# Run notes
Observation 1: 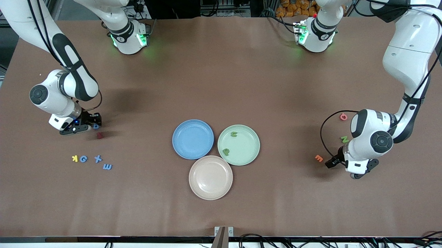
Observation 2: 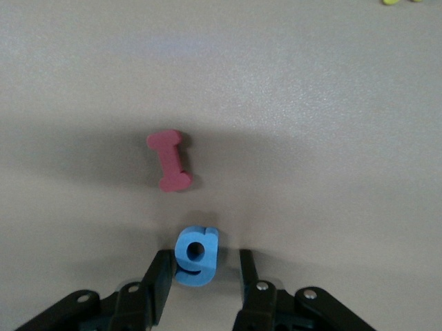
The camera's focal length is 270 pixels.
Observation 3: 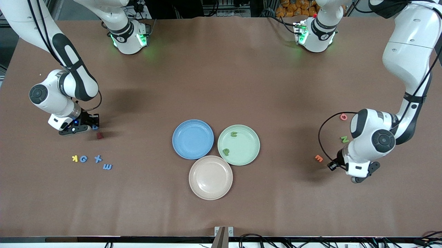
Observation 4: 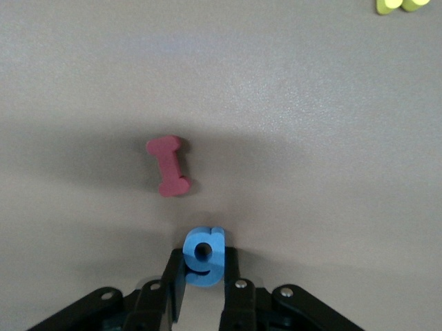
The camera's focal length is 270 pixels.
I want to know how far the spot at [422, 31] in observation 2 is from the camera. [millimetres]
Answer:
134mm
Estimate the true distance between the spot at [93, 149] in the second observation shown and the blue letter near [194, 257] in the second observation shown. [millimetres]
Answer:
82mm
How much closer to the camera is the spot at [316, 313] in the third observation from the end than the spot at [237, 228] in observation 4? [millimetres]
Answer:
55mm
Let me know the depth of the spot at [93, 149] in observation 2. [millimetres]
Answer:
145mm
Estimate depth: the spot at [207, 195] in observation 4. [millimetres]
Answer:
150mm
